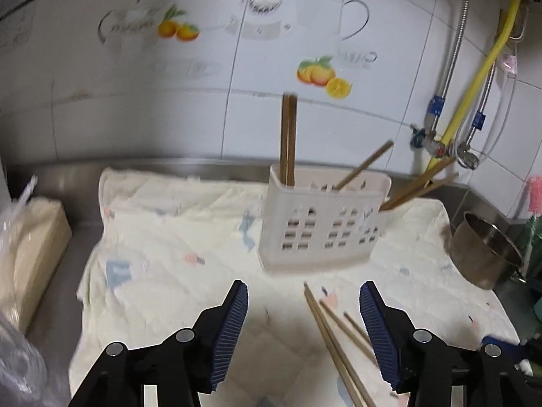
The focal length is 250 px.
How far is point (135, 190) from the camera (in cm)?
32.7
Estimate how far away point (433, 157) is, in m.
0.521
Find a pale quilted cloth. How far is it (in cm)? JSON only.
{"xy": [170, 269], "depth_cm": 31.5}
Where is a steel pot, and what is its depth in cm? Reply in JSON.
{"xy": [485, 253], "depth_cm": 39.3}
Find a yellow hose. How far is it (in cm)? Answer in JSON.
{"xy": [481, 76], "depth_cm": 34.8}
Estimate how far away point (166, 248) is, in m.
0.340
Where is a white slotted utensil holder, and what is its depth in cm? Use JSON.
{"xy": [321, 224], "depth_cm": 33.0}
